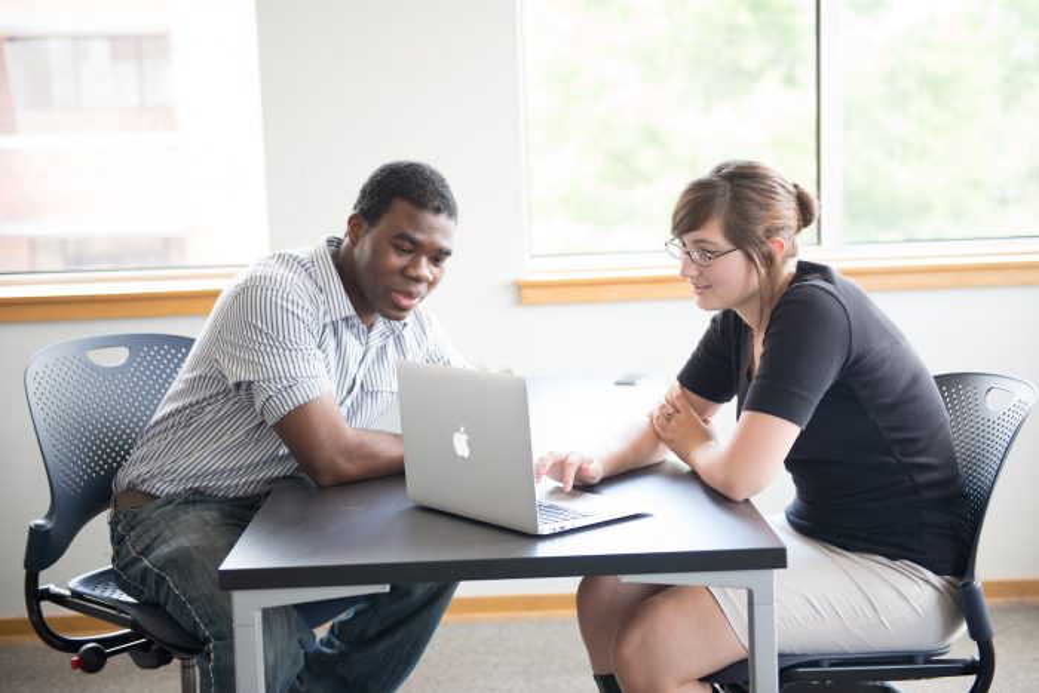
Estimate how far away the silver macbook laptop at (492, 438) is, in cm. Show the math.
Edges: (405, 473), (650, 512)
Physical size ≈ 35.3 cm
Size in pixels = sqrt((650 - 405)^2 + (512 - 473)^2) = 248 px
Focal length ≈ 1260 px
Depth = focal length * physical size / size in pixels = 1260 * 35.3 / 248 = 179.3 cm
